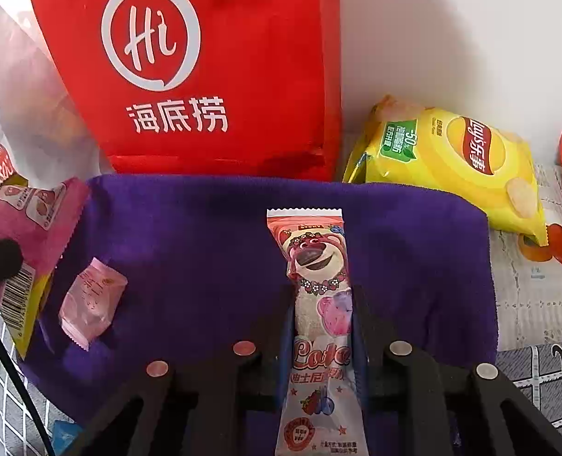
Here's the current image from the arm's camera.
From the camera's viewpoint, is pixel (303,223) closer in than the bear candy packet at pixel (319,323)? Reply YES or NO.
NO

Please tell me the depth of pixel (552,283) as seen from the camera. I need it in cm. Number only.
15.4

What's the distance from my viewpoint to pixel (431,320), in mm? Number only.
153

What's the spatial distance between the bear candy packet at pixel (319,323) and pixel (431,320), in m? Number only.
0.097

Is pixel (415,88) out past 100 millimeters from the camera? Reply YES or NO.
YES

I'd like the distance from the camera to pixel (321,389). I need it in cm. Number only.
9.1

